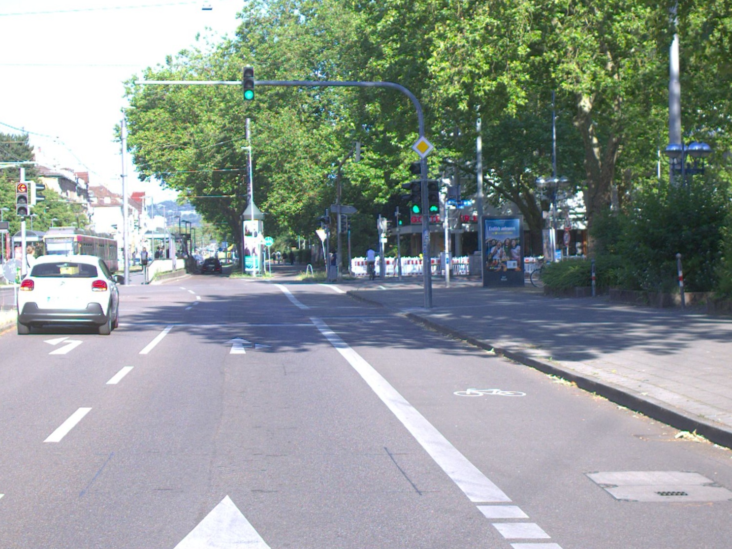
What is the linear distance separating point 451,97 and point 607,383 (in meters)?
36.4

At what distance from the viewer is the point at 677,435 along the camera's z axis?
15379 mm

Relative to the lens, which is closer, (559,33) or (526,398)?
(526,398)

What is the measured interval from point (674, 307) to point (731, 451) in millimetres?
22161

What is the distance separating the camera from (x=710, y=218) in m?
35.7

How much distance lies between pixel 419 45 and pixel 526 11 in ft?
21.6

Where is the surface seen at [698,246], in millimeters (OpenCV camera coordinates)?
(7026, -590, 35803)

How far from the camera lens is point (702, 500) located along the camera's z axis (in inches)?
447

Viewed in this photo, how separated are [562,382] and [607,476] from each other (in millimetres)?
8988

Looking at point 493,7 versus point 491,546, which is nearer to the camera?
point 491,546

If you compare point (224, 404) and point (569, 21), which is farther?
point (569, 21)

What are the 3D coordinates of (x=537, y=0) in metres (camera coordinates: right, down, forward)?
(5.86, -9.29, 57.71)

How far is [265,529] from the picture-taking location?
390 inches

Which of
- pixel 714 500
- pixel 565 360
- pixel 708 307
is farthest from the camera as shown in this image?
pixel 708 307

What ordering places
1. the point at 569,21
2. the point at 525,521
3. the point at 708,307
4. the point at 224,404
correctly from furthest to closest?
the point at 569,21 → the point at 708,307 → the point at 224,404 → the point at 525,521

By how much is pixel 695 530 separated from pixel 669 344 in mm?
15906

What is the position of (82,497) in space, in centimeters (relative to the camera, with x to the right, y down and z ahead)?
(-186, 145, 1108)

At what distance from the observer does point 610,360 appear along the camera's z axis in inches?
914

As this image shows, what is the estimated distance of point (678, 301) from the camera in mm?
35309

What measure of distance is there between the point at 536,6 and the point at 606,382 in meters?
35.7

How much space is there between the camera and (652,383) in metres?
19.2

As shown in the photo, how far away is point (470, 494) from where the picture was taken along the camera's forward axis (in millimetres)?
11438

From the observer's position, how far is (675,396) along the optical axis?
1758 cm
